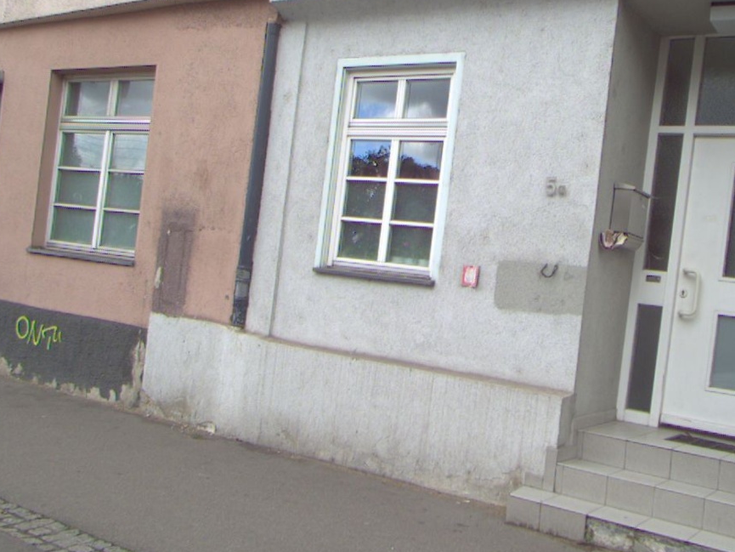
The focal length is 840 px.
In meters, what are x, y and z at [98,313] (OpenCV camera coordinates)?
(-2.59, 0.35, 8.37)

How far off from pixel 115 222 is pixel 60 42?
77.1 inches

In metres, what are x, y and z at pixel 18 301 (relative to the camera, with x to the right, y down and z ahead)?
(-3.63, 0.27, 9.13)

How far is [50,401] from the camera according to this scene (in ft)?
26.5

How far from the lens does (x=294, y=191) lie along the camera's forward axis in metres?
7.18

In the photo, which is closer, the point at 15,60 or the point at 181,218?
the point at 181,218

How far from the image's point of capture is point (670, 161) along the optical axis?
23.4 ft

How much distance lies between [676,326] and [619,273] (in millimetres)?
594

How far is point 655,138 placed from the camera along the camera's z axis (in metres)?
6.20

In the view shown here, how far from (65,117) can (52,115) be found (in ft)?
0.39

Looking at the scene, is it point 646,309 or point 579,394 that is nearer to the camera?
point 579,394

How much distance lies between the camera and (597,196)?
5.51 metres

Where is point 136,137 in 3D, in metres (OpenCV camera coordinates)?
(-2.22, -1.29, 8.46)

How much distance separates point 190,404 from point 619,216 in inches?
158

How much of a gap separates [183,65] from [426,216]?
281 centimetres

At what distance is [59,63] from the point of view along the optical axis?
29.5ft

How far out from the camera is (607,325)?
230 inches

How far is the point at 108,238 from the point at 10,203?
1406 millimetres

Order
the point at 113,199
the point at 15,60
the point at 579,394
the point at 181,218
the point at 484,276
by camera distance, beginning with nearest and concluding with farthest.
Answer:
the point at 579,394
the point at 484,276
the point at 181,218
the point at 113,199
the point at 15,60

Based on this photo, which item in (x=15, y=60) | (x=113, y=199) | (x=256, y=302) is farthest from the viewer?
(x=15, y=60)

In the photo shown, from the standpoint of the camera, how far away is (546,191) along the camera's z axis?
18.9ft

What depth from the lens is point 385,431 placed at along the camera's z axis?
6216 millimetres

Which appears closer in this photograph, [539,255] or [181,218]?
[539,255]
